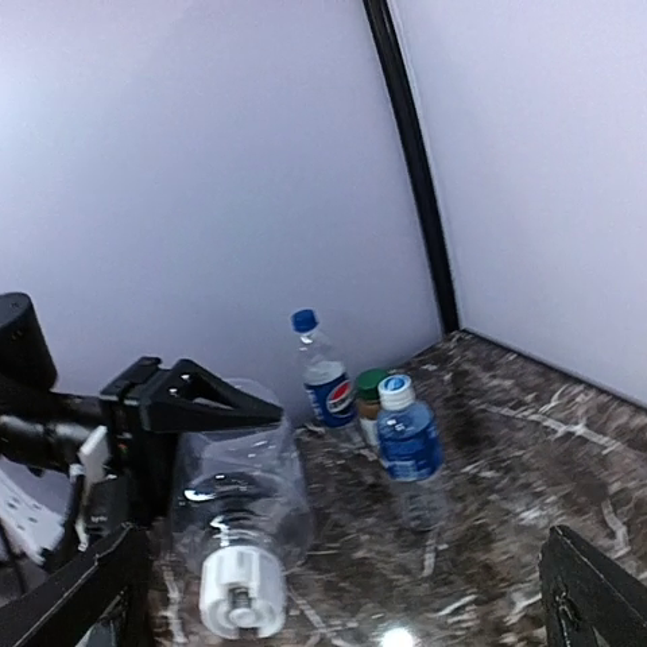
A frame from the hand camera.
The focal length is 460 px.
### If the rule is 'grab the white cap at (243, 593) unless it is farther from the camera than the blue-labelled bottle at (409, 450)', should the white cap at (243, 593) be grabbed?
Yes.

### If the robot visits the white cap at (243, 593) first and then the blue-labelled bottle at (409, 450), which way does it travel between them, left or right?
Right.

### If both were the same real size, which would look smaller in the photo: the blue-labelled bottle at (409, 450) or the white cap at (243, 593)?
The blue-labelled bottle.

